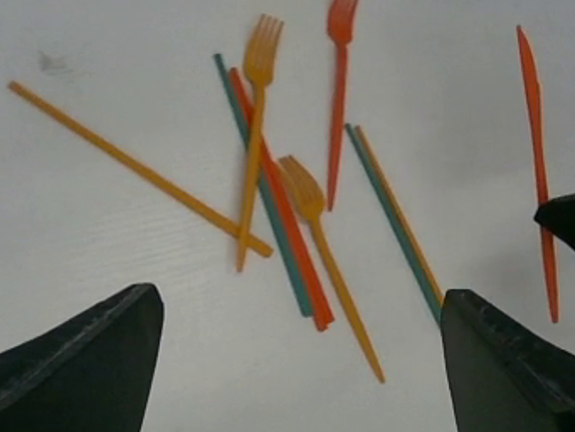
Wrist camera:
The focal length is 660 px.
- Trimming the image upward from its lower edge, which of the teal stick seen at x=226, y=83 or the long orange stick seen at x=138, y=168 is the first to be trimmed off?
= the long orange stick
- Which of right or left would make the claim 'the long orange stick seen at x=138, y=168 isn't on the gripper's ___' a lie, judging by the camera view?
= left
- Which half of the photo, right or left, would you crop off to get rid of the long orange stick seen at x=138, y=168?
= left
- If this image were mirrored left-to-right, would the red fork seen at x=340, y=83 then be to the right or left of the teal stick seen at x=226, y=83?
= left
- Consider two statements: the red fork seen at x=340, y=83 is to the right of the teal stick seen at x=226, y=83, and the red fork seen at x=340, y=83 is to the left of the teal stick seen at x=226, y=83. Which statement holds, the first claim or the second claim?
= the first claim
